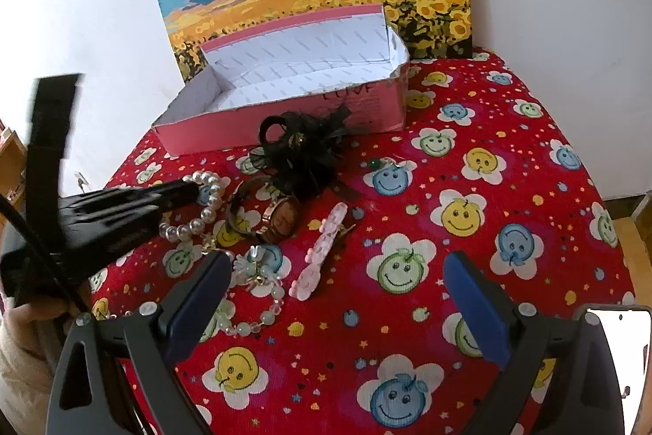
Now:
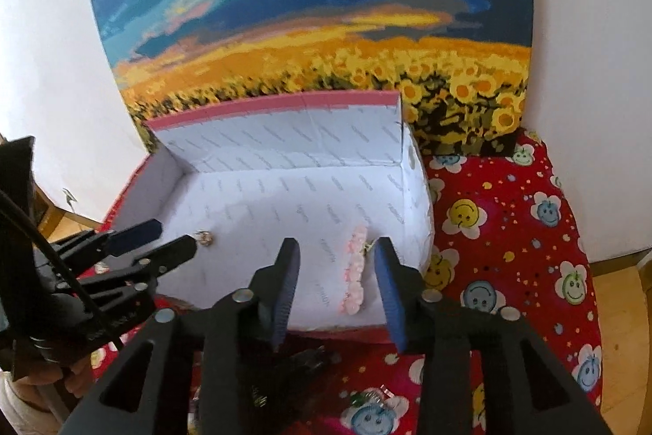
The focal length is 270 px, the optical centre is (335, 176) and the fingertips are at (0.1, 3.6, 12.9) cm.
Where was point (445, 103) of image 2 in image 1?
[415, 19]
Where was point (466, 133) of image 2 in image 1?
[433, 40]
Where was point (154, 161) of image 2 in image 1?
[201, 77]
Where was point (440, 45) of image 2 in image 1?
out of view
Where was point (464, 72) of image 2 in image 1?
out of view
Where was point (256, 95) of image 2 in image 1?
[290, 16]
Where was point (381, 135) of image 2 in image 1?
[375, 37]
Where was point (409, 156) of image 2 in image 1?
[392, 43]
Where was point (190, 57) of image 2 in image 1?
[238, 1]
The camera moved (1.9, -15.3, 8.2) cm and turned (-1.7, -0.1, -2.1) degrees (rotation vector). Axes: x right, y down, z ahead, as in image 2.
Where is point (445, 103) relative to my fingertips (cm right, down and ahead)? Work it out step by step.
Same point in image 1: (415, 19)
Lens distortion: too large to triangulate
Estimated depth ≈ 22.4 cm
Right of the camera ≈ 10.0 cm
Down from the camera ≈ -6.6 cm
From the fingertips = (right, down, depth) − fingertips = (10.0, -6.6, 22.4) − (0.1, 3.6, 12.9) = (9.9, -10.2, 9.5) cm
Between the fingers? no
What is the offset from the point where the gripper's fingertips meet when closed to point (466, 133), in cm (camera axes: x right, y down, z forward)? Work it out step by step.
Same point in image 1: (433, 40)
Lens distortion: too large to triangulate
Estimated depth ≈ 23.8 cm
Right of the camera ≈ 12.7 cm
Down from the camera ≈ -4.2 cm
From the fingertips = (right, down, depth) − fingertips = (12.7, -4.2, 23.8) − (0.1, 3.6, 12.9) = (12.6, -7.8, 10.9) cm
Between the fingers? no
